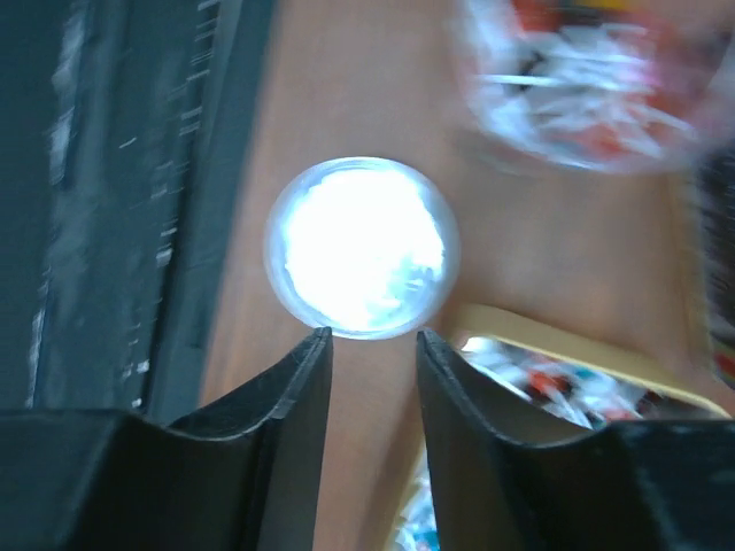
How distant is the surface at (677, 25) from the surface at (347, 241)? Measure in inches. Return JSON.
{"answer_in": 7.0}
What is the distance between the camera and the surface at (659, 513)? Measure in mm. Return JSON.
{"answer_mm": 30}
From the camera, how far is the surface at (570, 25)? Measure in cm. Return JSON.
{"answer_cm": 15.0}
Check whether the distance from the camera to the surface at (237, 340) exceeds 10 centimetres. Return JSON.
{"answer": true}
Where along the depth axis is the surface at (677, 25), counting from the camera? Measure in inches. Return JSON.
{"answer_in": 7.9}
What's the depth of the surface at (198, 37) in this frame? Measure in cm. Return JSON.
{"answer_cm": 21.4}
